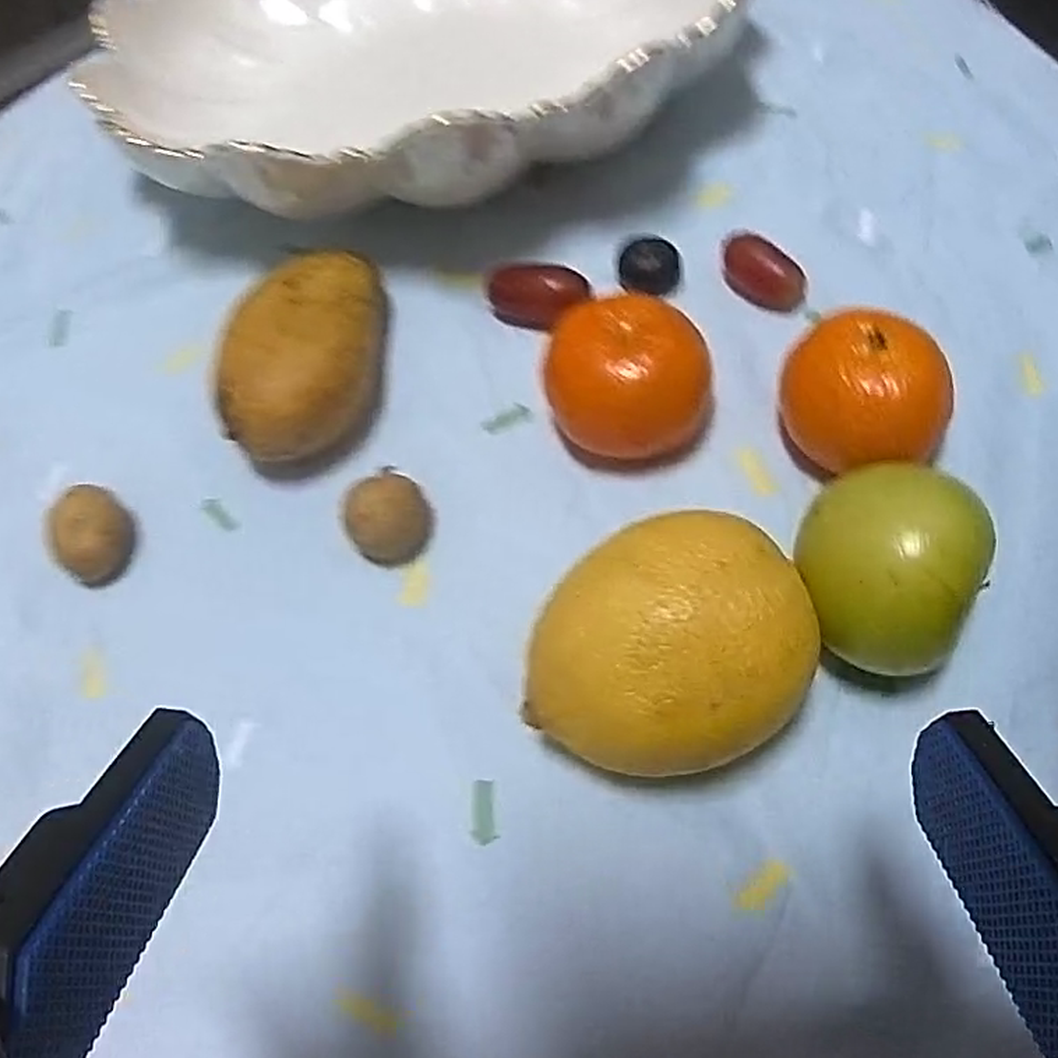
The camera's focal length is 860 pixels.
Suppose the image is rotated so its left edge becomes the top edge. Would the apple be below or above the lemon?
below
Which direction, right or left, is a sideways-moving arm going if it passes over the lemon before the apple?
right
